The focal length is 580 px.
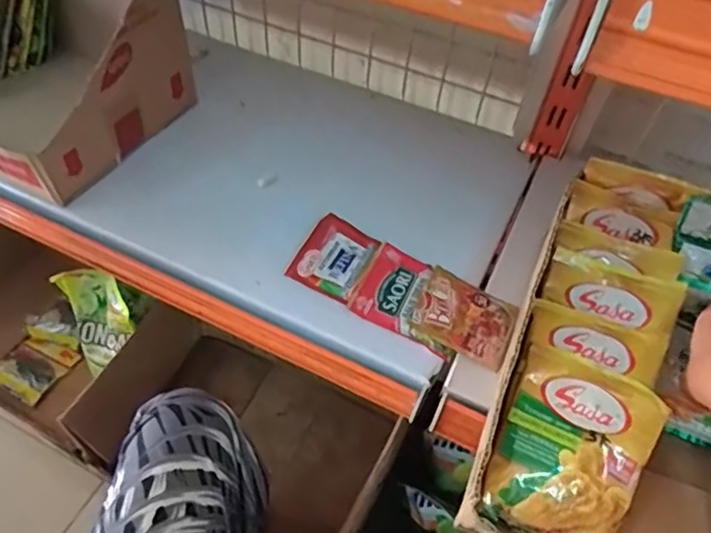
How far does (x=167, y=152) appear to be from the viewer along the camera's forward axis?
2.070 ft

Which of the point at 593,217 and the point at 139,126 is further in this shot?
the point at 139,126

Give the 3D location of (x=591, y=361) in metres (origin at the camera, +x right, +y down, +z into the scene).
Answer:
(0.175, 0.071, 0.435)

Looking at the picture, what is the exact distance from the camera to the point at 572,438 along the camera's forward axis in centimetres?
41.2

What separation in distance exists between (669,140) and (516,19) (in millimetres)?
507

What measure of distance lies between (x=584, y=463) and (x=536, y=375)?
0.07 m

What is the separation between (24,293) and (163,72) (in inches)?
25.89

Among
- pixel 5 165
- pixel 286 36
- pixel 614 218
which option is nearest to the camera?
pixel 614 218

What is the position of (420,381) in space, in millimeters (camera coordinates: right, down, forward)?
(53, 94, 476)

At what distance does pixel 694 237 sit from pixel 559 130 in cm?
21.6

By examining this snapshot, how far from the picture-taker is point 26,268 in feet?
3.44

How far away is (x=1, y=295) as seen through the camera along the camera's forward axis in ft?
3.47

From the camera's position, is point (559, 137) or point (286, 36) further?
point (286, 36)

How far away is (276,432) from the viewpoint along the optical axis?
900mm

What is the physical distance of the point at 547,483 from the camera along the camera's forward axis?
1.323 ft

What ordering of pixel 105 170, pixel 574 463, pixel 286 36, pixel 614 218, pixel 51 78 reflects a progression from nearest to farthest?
pixel 574 463 → pixel 614 218 → pixel 105 170 → pixel 51 78 → pixel 286 36

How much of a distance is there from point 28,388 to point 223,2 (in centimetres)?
68.4

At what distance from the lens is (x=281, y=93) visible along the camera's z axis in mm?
726

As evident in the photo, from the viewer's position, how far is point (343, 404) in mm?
908

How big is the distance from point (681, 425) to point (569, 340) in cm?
11.4

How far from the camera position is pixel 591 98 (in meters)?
0.64

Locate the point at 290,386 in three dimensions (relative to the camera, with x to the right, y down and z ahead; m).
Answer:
(-0.106, 0.194, 0.938)

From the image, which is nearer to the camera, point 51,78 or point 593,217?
point 593,217
